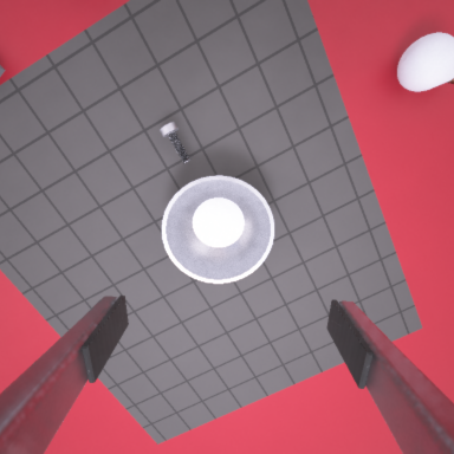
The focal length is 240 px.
1. Move the jaws to point at the bolt seen at (175,140): how far each way? Tell me briefly.
You'd go 46 mm to the left and 68 mm up.
2. Vertically, in the gripper's view, how far is the bulb seen at (435,64) from the jaws' center line? Tell me briefly.
Estimate: 119 mm up.
3. Given the gripper's current pointing direction, how far ahead of the fingertips is the bulb seen at (435,64)? Tell me briefly.
The bulb seen at (435,64) is 126 mm ahead.
4. in my own camera frame should I move up or down so I'm pointing straight at the spot at pixel (331,31)
Tell me briefly.
Move the hand up.
5. I need to point straight at the spot at pixel (285,150). How much left/right, how much up/down? Tell me briefly.
Move 51 mm to the right and 59 mm up.
6. Quick check: fingertips to the bowl seen at (218,229), along the approach axis, how far? Tell me briefly.
145 mm in the pointing direction.
7. From the jaws, how far left or right is the bulb seen at (435,64)? Tell me briefly.
150 mm to the right, approximately.
8. How far laterally do the gripper fingers have to travel to be aligned with the bowl seen at (218,229)? Tell me briefly.
About 11 mm to the left, I think.
